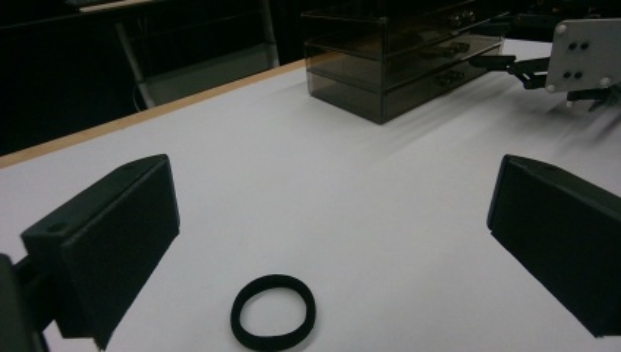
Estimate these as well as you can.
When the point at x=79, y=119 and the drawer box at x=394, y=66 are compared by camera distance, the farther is the point at x=79, y=119.
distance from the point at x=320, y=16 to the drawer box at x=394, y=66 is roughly 10.4 centimetres
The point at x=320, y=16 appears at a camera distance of 35.1 centimetres.
